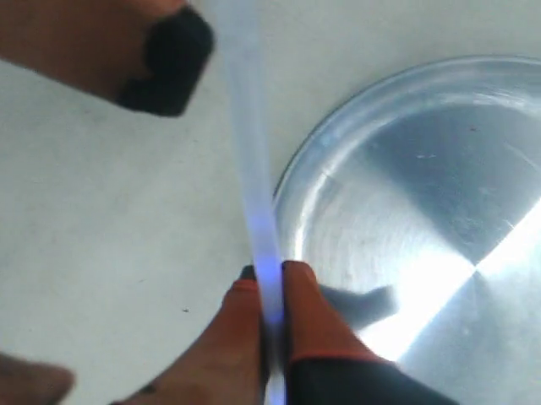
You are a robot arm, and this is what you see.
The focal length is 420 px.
[INFO] the thin flexible stick located at <252, 169> camera range: 0.299 meters
[INFO] measured distance the thin flexible stick located at <252, 169> to the plate located at <406, 160>: 0.105 meters
[INFO] distance camera to the plate located at <406, 160>: 0.274 meters
[INFO] Euclidean pixel <364, 62>–pixel <424, 52>: 0.040 meters
[INFO] direct distance pixel <417, 48>–pixel <285, 136>: 0.108 meters
[INFO] measured depth of pixel <364, 62>: 0.296 meters
